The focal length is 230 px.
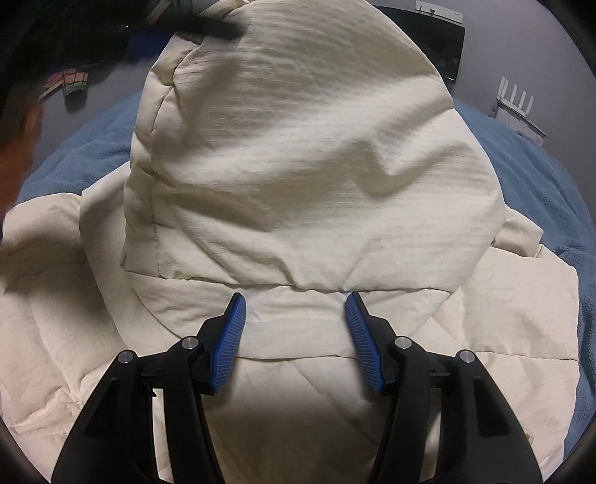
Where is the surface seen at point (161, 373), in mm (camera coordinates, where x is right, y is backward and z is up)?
(-49, -62, -46)

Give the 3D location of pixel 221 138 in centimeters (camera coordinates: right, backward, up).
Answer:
(-3.5, -9.5, 4.9)

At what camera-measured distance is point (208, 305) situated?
0.11 m

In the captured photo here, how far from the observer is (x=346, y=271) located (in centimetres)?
11.5

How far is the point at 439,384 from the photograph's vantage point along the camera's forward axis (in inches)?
2.45

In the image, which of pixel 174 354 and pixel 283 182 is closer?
pixel 174 354

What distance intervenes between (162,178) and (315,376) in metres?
0.12

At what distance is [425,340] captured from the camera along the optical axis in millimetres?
107

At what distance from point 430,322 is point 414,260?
1.58 inches

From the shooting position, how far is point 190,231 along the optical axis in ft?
0.37

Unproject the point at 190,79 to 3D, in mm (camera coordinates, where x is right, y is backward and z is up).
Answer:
(-50, -78, 76)

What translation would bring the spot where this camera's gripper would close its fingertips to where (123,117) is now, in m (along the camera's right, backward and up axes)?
(-0.351, -0.179, 0.289)

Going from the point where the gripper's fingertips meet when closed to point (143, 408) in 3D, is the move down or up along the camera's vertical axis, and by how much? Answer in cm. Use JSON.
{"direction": "down", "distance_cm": 1.9}

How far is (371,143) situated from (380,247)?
5.3 centimetres

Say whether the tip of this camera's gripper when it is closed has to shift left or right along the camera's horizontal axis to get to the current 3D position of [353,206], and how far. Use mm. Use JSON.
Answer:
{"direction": "right", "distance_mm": 27}

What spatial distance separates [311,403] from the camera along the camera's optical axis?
0.09 metres

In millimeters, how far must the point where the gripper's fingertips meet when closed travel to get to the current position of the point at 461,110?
697

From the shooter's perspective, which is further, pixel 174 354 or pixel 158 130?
pixel 158 130

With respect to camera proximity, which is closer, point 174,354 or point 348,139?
point 174,354

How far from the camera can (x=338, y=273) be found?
11.5 centimetres

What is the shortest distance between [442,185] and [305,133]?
3.44 inches

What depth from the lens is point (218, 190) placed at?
0.10m

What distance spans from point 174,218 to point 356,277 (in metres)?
0.10

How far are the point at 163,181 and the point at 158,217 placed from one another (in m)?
0.02

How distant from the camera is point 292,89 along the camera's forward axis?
89 mm
